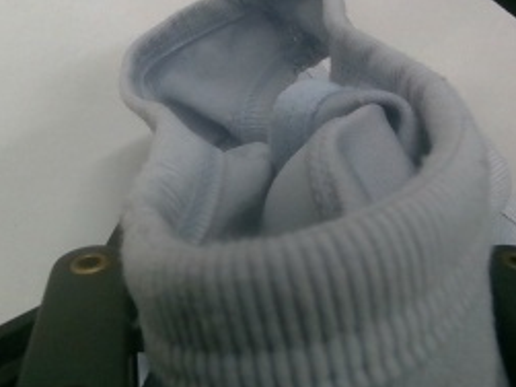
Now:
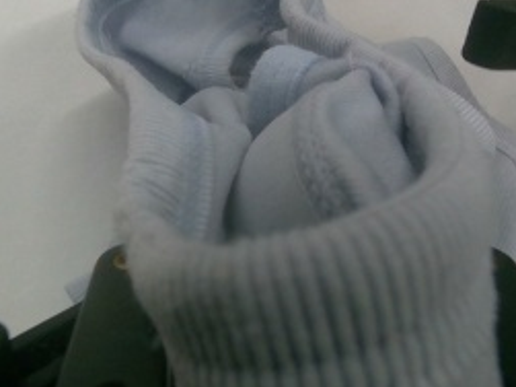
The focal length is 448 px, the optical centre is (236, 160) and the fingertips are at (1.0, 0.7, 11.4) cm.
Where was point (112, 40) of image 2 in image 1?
[153, 89]
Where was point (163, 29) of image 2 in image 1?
[202, 80]
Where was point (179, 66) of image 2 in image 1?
[223, 118]
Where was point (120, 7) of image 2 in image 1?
[160, 60]
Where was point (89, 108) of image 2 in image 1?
[128, 150]
